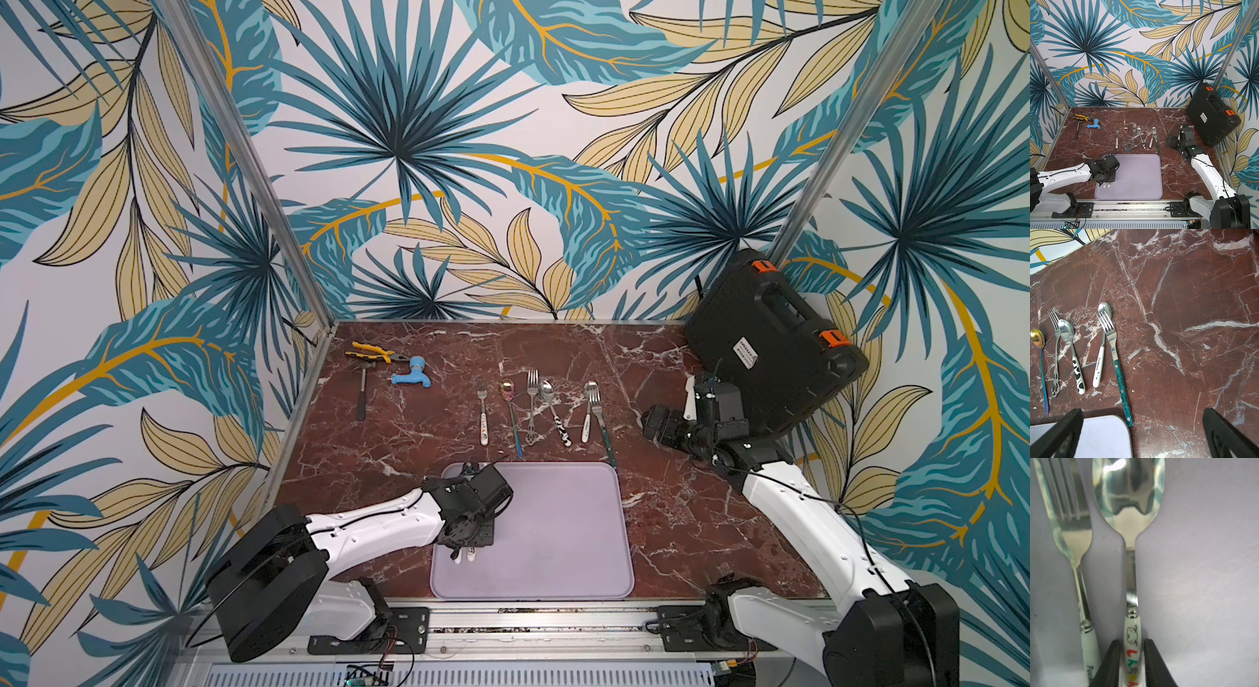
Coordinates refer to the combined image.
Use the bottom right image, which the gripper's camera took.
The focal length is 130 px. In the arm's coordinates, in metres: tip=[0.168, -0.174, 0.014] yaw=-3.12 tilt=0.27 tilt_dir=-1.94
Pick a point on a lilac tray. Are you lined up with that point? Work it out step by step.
Lilac tray: pixel (1226, 576)
Going straight down, the gripper lands at: (1132, 644)
Error right in the picture ≈ 0.067 m
Error up in the picture ≈ 0.047 m
Picture right, in the arm's axes = (cos(yaw), sin(yaw)) = (cos(-3.12), sin(-3.12)) = (-1.000, -0.022)
Picture up, in the arm's axes = (-sin(yaw), cos(yaw)) = (0.022, -1.000)
Move = error right · picture right + error up · picture up = 0.067 · (-1.000, -0.022) + 0.047 · (0.022, -1.000) = (-0.066, -0.048) m
Goal = tip + move = (0.168, -0.174) + (-0.066, -0.048) = (0.102, -0.222) m
Length of the move = √((-0.066)² + (-0.048)²) = 0.082 m
Lined up (within 0.02 m)? 0.082 ≥ 0.02, so no
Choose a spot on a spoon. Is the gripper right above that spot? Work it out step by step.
Spoon: pixel (1129, 497)
Going straight down, the gripper lands at: (1132, 644)
Error right in the picture ≈ -0.001 m
Error up in the picture ≈ 0.093 m
Picture right, in the arm's axes = (cos(yaw), sin(yaw)) = (cos(-3.12), sin(-3.12)) = (-1.000, -0.022)
Picture up, in the arm's axes = (-sin(yaw), cos(yaw)) = (0.022, -1.000)
Move = error right · picture right + error up · picture up = -0.001 · (-1.000, -0.022) + 0.093 · (0.022, -1.000) = (0.003, -0.093) m
Goal = tip + move = (0.168, -0.174) + (0.003, -0.093) = (0.171, -0.267) m
Length of the move = √(0.003² + (-0.093)²) = 0.093 m
Lined up (within 0.02 m)? 0.093 ≥ 0.02, so no
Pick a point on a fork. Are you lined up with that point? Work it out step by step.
Fork: pixel (1067, 527)
Going straight down, the gripper lands at: (1132, 644)
Error right in the picture ≈ -0.037 m
Error up in the picture ≈ 0.078 m
Picture right, in the arm's axes = (cos(yaw), sin(yaw)) = (cos(-3.12), sin(-3.12)) = (-1.000, -0.022)
Picture up, in the arm's axes = (-sin(yaw), cos(yaw)) = (0.022, -1.000)
Move = error right · picture right + error up · picture up = -0.037 · (-1.000, -0.022) + 0.078 · (0.022, -1.000) = (0.039, -0.077) m
Goal = tip + move = (0.168, -0.174) + (0.039, -0.077) = (0.207, -0.251) m
Length of the move = √(0.039² + (-0.077)²) = 0.086 m
Lined up (within 0.02 m)? 0.086 ≥ 0.02, so no
